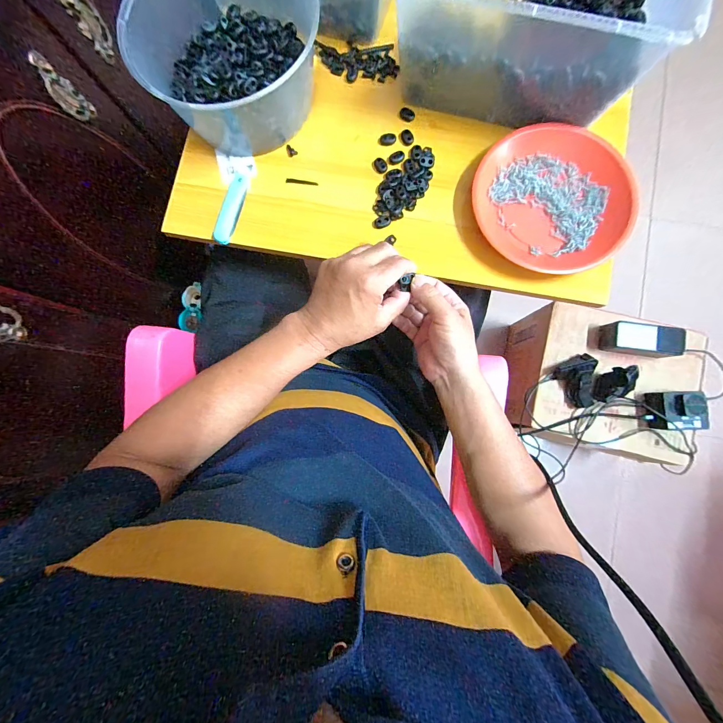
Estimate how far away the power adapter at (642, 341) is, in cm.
62.1
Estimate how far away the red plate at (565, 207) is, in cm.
40.2
